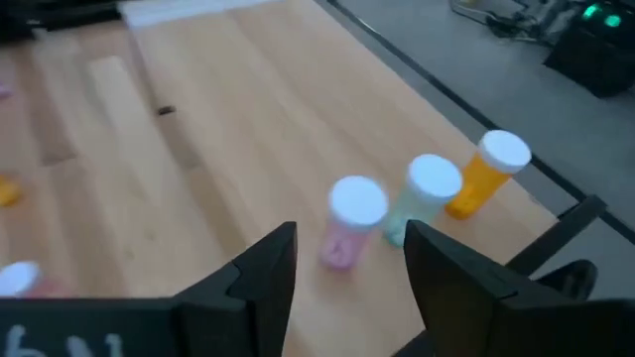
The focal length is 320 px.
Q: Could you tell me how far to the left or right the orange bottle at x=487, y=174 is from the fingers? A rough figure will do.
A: 8 cm right
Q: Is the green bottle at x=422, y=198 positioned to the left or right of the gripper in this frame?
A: right
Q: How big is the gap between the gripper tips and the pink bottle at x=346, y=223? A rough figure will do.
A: 3 cm
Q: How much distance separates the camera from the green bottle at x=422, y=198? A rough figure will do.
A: 16 cm
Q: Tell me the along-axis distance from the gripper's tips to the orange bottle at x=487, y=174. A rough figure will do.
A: 8 cm
